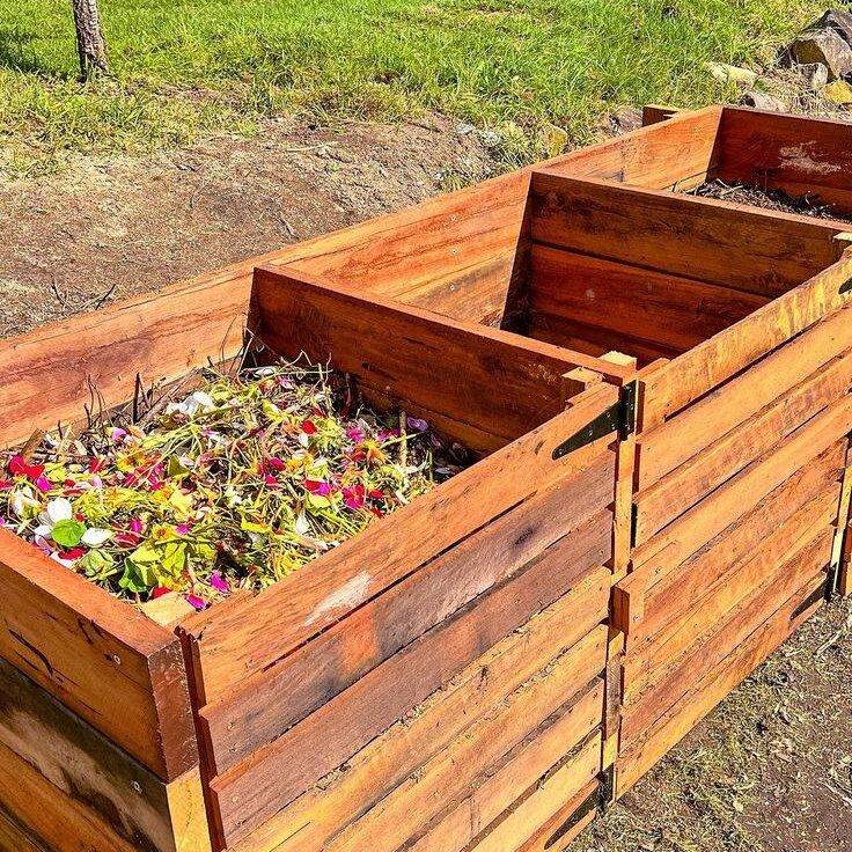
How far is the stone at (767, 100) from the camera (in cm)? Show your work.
Edges: (740, 98), (787, 108)
Physical size ≈ 37.7 cm
Apparent size = √((787 − 740)² + (108 − 98)²) = 48 px
Focal length ≈ 1110 px
Distance from the camera = focal length × physical size ÷ apparent size = 1110 × 37.7 ÷ 48 = 871.8 cm
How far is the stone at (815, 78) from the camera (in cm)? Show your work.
Edges: (799, 71), (828, 71)
Physical size ≈ 25.7 cm
Apparent size = 828 − 799 = 29 px
Distance from the camera = focal length × physical size ÷ apparent size = 1110 × 25.7 ÷ 29 = 983.7 cm
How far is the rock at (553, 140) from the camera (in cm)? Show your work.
Edges: (550, 123), (550, 157)
Physical size ≈ 23.6 cm
Apparent size = 157 − 123 = 34 px
Distance from the camera = focal length × physical size ÷ apparent size = 1110 × 23.6 ÷ 34 = 770.5 cm
